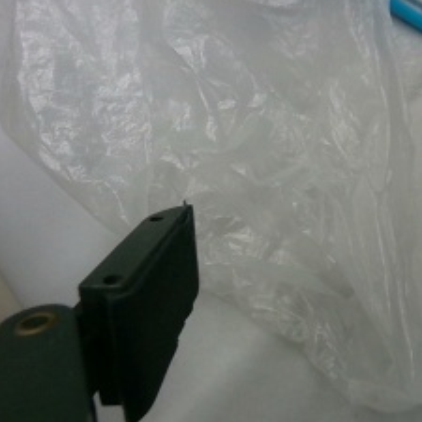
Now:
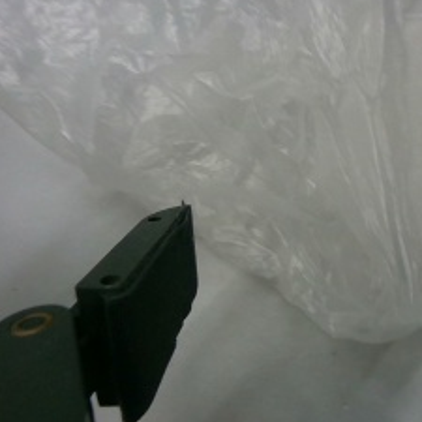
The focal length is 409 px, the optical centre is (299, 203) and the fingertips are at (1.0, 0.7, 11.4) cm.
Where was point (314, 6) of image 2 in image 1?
[332, 103]
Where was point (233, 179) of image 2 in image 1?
[264, 250]
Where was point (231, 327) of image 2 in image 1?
[263, 388]
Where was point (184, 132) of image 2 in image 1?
[221, 207]
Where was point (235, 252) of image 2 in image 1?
[268, 317]
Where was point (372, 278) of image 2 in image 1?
[388, 346]
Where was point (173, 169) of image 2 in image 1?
[212, 241]
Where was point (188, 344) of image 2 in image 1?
[223, 402]
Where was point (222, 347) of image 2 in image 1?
[254, 407]
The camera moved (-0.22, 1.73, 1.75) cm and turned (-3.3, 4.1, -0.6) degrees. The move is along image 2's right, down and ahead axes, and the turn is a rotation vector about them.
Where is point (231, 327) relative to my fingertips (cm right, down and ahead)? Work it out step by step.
Same point in image 1: (263, 388)
Lens distortion: small
Without the rotation = (263, 388) rotated by (3.3, -4.1, 0.6) degrees = (233, 361)
Shift in y = 361 − 327 = 34 px
Pixels from centre = 361 − 203 = 158 px
Depth = (focal length × move down − pixels from centre × move ahead) / shift = (409 × 1.73 − 158 × 1.75) / 34 = (707.57 − 276.5) / 34 = 431.07 / 34 = 12.7 cm
Right of the camera = (x − centre x) × depth / focal length = (231 − 299) × 12.7 / 409 = -2.1 cm
Down from the camera = (y − centre y) × depth / focal length = (327 − 203) × 12.7 / 409 = 3.9 cm
From the fingertips = (right, down, depth) − fingertips = (-2.1, 3.9, 12.7) − (1.0, 0.7, 11.4) = (-3.1, 3.2, 1.3) cm
Between the fingers? no
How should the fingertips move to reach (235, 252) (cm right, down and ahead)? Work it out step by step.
Same point in image 1: (268, 317)
Lens distortion: small
Without the rotation = (268, 317) rotated by (3.3, -4.1, 0.6) degrees = (238, 292)
Shift in y = 292 − 252 = 40 px
Pixels from centre = 292 − 203 = 89 px
Depth = (focal length × move down − pixels from centre × move ahead) / shift = (409 × 1.73 − 89 × 1.75) / 40 = (707.57 − 155.75) / 40 = 551.82 / 40 = 13.8 cm
Right of the camera = (x − centre x) × depth / focal length = (235 − 299) × 13.8 / 409 = -2.2 cm
Down from the camera = (y − centre y) × depth / focal length = (252 − 203) × 13.8 / 409 = 1.7 cm
From the fingertips = (right, down, depth) − fingertips = (-2.2, 1.7, 13.8) − (1.0, 0.7, 11.4) = (-3.2, 1.0, 2.4) cm
Between the fingers? no
